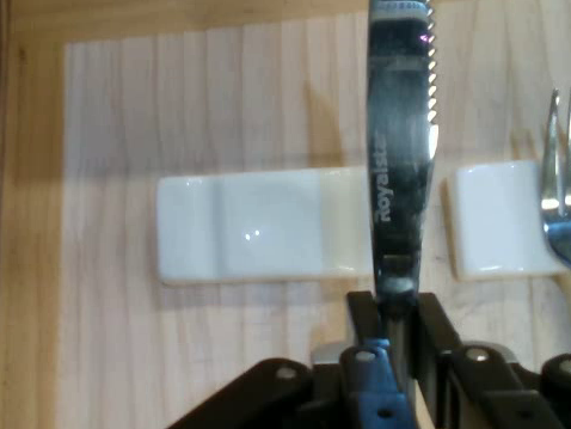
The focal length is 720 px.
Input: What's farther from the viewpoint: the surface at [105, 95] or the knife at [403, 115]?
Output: surface at [105, 95]
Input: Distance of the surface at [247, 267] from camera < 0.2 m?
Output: no
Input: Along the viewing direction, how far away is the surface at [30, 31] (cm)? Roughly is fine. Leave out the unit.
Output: 33
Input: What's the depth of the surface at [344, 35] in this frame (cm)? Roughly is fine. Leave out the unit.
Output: 32
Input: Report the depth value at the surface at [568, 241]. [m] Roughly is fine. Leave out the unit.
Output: 0.27
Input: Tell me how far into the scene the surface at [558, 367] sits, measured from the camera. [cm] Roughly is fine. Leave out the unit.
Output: 14
